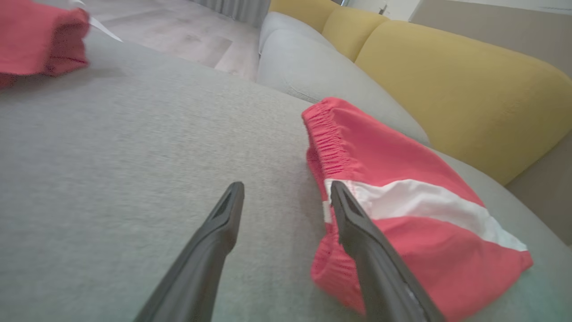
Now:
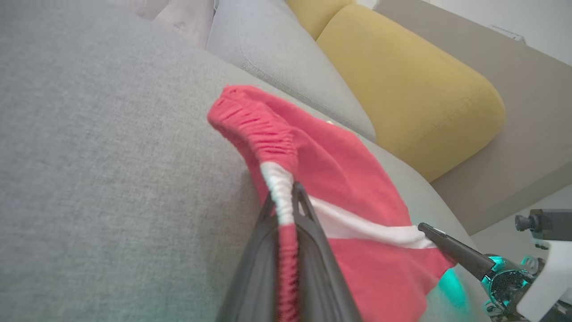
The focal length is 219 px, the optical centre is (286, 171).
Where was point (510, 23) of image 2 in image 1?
out of view
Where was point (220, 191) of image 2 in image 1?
[280, 177]
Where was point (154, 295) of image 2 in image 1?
[240, 240]
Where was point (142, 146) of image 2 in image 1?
[223, 147]
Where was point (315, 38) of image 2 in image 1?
[353, 60]
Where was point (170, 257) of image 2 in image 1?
[248, 217]
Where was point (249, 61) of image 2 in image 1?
[293, 89]
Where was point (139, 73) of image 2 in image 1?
[215, 102]
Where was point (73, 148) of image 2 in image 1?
[182, 148]
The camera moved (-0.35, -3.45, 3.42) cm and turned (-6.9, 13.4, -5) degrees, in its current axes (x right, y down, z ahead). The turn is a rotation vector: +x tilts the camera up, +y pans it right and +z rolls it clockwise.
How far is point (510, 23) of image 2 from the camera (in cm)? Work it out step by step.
Match in image 1: out of view, so can't triangulate
Depth by eye: about 104.5 cm
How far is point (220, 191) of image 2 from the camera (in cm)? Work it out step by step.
Match in image 1: (280, 177)
Lens distortion: small
Corrected for the turn = (280, 177) rotated by (6.9, -13.4, 5) degrees = (228, 147)
Disparity in y = 147 - 191 = -44 px
Pixels from centre = 147 - 171 = -24 px
Depth = (focal length * move down - pixels from centre * move ahead) / disparity = (219 * (-3.45) - (-24) * 3.42) / (-44) = (-755.55 - (-82.08)) / (-44) = -673.47 / (-44) = 15.3 cm
